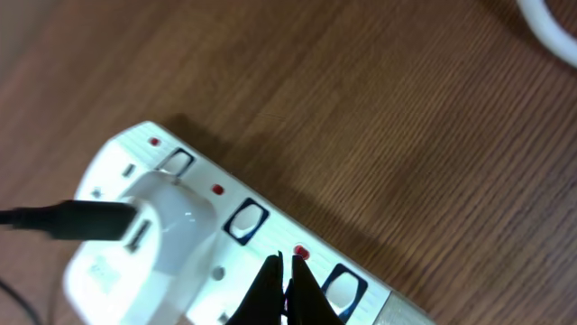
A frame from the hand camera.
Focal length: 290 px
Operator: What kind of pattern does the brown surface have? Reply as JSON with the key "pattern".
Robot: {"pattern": "wood grain"}
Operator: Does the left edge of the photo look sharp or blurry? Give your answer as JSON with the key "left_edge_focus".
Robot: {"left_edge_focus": "blurry"}
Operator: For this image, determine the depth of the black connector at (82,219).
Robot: roughly 0.100 metres
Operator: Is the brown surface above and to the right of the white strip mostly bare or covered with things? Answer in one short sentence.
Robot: It is mostly bare.
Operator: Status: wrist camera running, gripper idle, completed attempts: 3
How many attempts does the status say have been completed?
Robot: 3 attempts
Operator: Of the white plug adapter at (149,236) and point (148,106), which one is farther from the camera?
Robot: point (148,106)
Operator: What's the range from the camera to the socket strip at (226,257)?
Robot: roughly 0.138 metres
